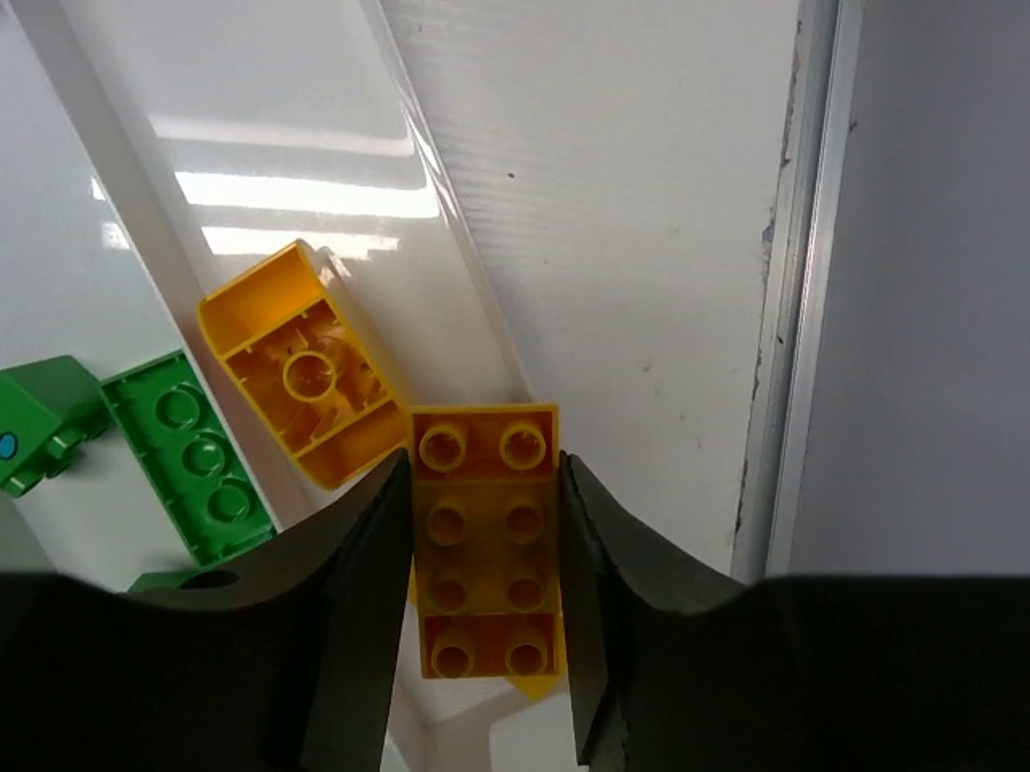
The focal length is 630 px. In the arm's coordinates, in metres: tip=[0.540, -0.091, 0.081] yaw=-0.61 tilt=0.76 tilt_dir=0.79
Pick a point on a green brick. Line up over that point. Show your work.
Green brick: at (190, 455)
Spot straight below the gripper: (488, 465)
Error right in the image ≈ -0.085 m
Error up in the image ≈ -0.008 m
Image right, in the arm's axes = (cos(yaw), sin(yaw)) = (cos(-0.61), sin(-0.61)) = (0.820, -0.573)
Image up, in the arm's axes = (-sin(yaw), cos(yaw)) = (0.573, 0.820)
Move = error right × image right + error up × image up = -0.085 × (0.820, -0.573) + (-0.008) × (0.573, 0.820) = (-0.074, 0.042) m
Goal = tip + move = (0.540, -0.091) + (-0.074, 0.042) = (0.466, -0.049) m
Length of the move = √((-0.074)² + 0.042²) = 0.085 m
Lined up to begin with (within 0.02 m)? 0.085 ≥ 0.02, so no
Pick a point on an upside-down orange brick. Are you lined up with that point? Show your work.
Upside-down orange brick: at (306, 386)
Spot straight below the gripper: (488, 465)
Error right in the image ≈ -0.044 m
Error up in the image ≈ 0.017 m
Image right, in the arm's axes = (cos(yaw), sin(yaw)) = (cos(-0.61), sin(-0.61)) = (0.820, -0.573)
Image up, in the arm's axes = (-sin(yaw), cos(yaw)) = (0.573, 0.820)
Move = error right × image right + error up × image up = -0.044 × (0.820, -0.573) + 0.017 × (0.573, 0.820) = (-0.026, 0.039) m
Goal = tip + move = (0.540, -0.091) + (-0.026, 0.039) = (0.514, -0.052) m
Length of the move = √((-0.026)² + 0.039²) = 0.047 m
Lined up (within 0.02 m)? 0.047 ≥ 0.02, so no
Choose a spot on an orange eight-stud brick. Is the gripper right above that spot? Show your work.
Orange eight-stud brick: at (485, 544)
Spot straight below the gripper: (488, 465)
Error right in the image ≈ -0.002 m
Error up in the image ≈ -0.015 m
Image right, in the arm's axes = (cos(yaw), sin(yaw)) = (cos(-0.61), sin(-0.61)) = (0.820, -0.573)
Image up, in the arm's axes = (-sin(yaw), cos(yaw)) = (0.573, 0.820)
Move = error right × image right + error up × image up = -0.002 × (0.820, -0.573) + (-0.015) × (0.573, 0.820) = (-0.010, -0.011) m
Goal = tip + move = (0.540, -0.091) + (-0.010, -0.011) = (0.530, -0.102) m
Length of the move = √((-0.010)² + (-0.011)²) = 0.015 m
Lined up (within 0.02 m)? 0.015 < 0.02, so yes
